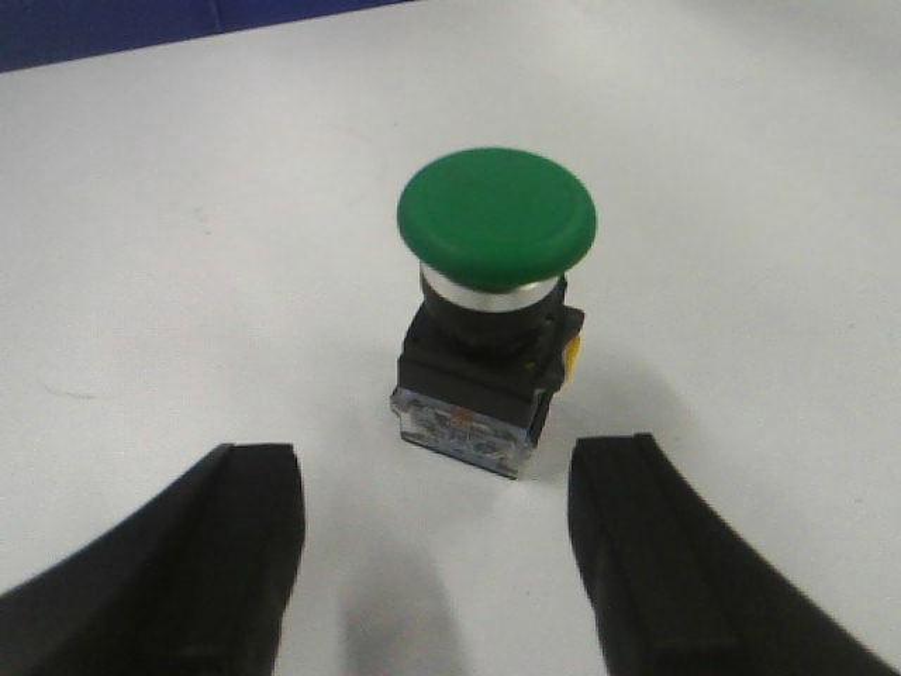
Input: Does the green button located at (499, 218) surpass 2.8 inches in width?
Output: nope
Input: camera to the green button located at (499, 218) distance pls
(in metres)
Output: 0.124 metres
